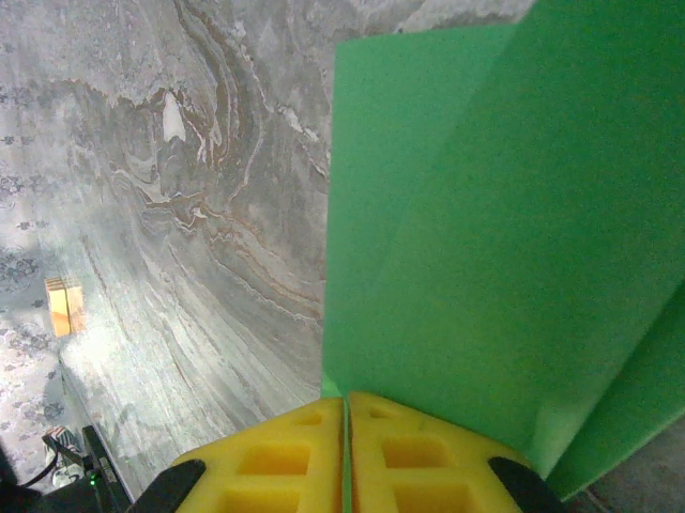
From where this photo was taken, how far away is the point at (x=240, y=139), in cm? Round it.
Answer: 12 cm.
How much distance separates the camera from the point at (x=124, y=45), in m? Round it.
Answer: 0.18 m.
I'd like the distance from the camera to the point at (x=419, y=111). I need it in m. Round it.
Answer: 0.07 m.
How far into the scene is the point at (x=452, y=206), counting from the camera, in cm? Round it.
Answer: 7 cm.
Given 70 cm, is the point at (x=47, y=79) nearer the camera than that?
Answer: Yes.
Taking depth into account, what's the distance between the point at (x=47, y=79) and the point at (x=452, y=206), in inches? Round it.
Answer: 15 in.
